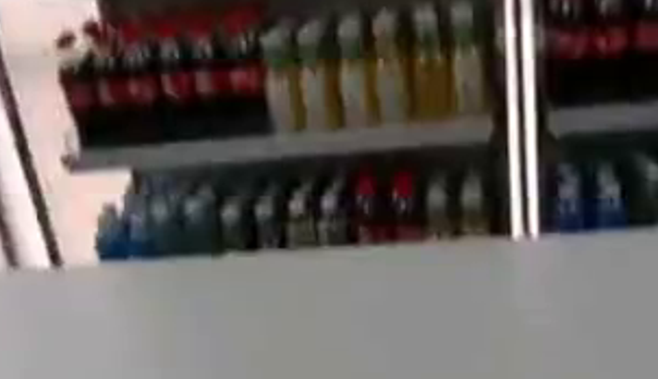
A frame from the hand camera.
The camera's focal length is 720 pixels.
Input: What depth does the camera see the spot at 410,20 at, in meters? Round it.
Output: That's 1.40 m.
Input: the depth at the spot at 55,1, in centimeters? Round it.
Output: Its depth is about 213 cm.
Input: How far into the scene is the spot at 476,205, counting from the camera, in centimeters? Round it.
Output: 141 cm.
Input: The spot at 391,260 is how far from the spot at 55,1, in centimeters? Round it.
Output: About 180 cm apart.
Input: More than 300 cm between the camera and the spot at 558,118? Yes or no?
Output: No.
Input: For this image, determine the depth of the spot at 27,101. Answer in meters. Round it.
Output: I'd estimate 2.24 m.
